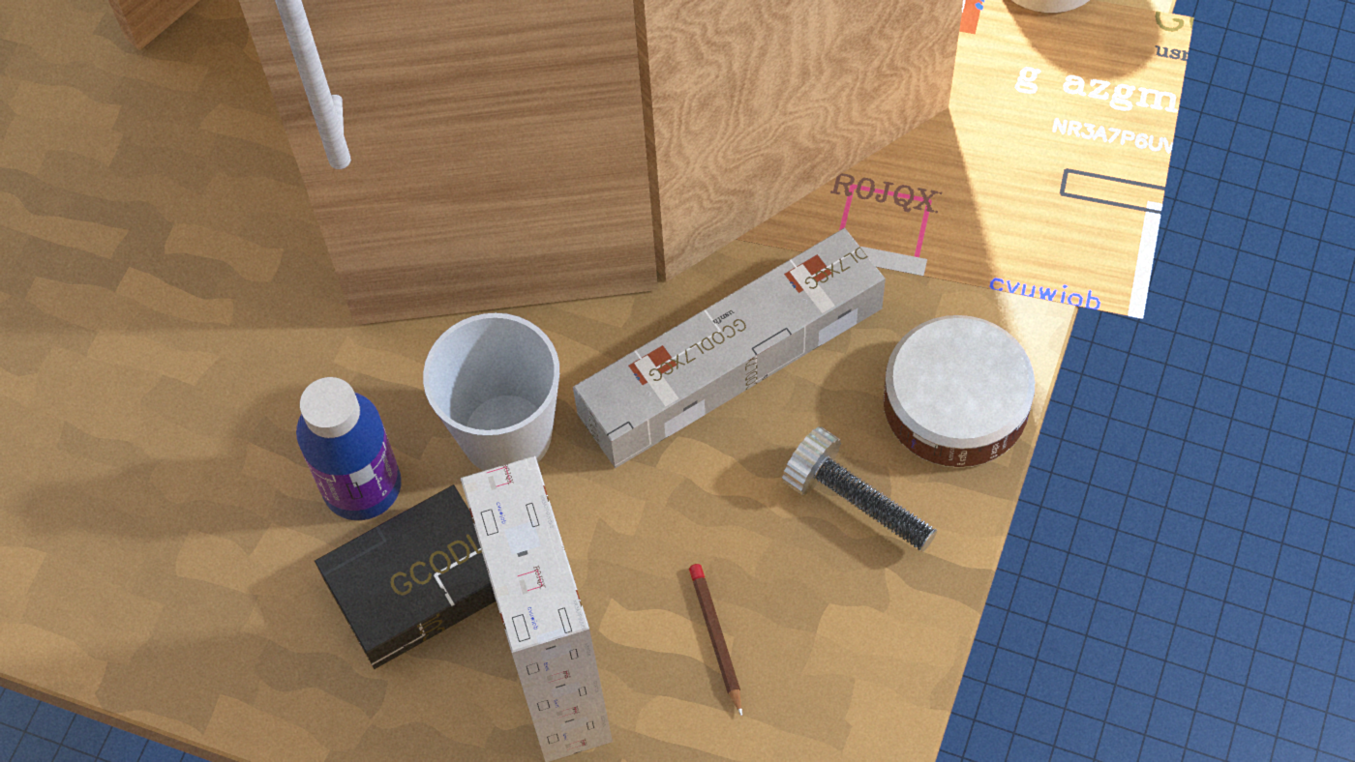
Estimate how far the point at (532,675) lies from the pencil at (716,634) in the physical scene. In metres, please. Roughly is fine.
0.2 metres
depth from camera for the can at (958,391)
a. 1.2 metres b. 2.4 metres c. 4.9 metres
a. 1.2 metres
How far away from the viewer does the box at (729,347) sit?
a. 0.7 metres b. 1.2 metres
b. 1.2 metres
The pencil at (716,634): less than 0.67 metres from camera?
a. No b. Yes
a. No
Of the point at (792,203) and the point at (532,675), which lies nearer to the camera?
a. the point at (792,203) b. the point at (532,675)
b. the point at (532,675)
